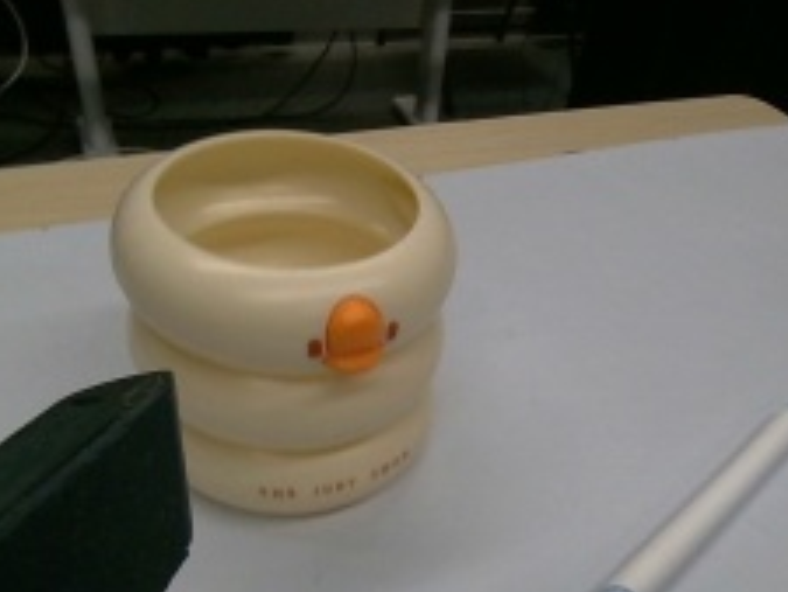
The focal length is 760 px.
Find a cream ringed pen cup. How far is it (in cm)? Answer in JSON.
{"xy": [281, 320], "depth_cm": 20.2}
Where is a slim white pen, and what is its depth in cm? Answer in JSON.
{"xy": [702, 513], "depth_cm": 28.4}
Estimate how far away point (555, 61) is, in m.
2.311
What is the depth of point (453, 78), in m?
2.103
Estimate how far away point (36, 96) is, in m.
1.667
